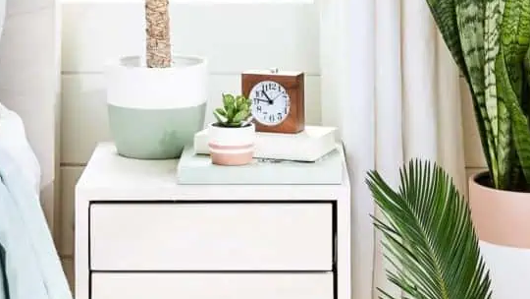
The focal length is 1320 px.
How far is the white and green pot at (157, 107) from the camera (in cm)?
261.5
